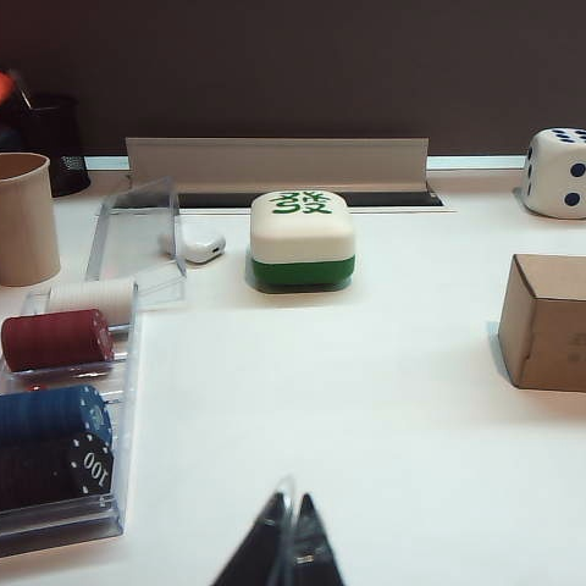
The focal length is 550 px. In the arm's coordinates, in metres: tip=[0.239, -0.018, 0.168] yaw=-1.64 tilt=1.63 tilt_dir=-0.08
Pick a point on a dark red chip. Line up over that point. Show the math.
Dark red chip: at (47, 341)
Going straight down, the gripper lands: below the image
Error right in the image ≈ -0.171 m
Error up in the image ≈ 0.219 m
Image right, in the arm's axes = (cos(yaw), sin(yaw)) = (cos(-1.64), sin(-1.64)) = (-0.069, -0.998)
Image up, in the arm's axes = (-sin(yaw), cos(yaw)) = (0.998, -0.069)
Move = error right · image right + error up · image up = -0.171 · (-0.069, -0.998) + 0.219 · (0.998, -0.069) = (0.230, 0.156) m
New position = tip + move = (0.239, -0.018) + (0.230, 0.156) = (0.469, 0.138) m
Distance to move = √(0.230² + 0.156²) = 0.278 m
Lined up before the move (within 0.02 m)? 0.278 ≥ 0.02, so no
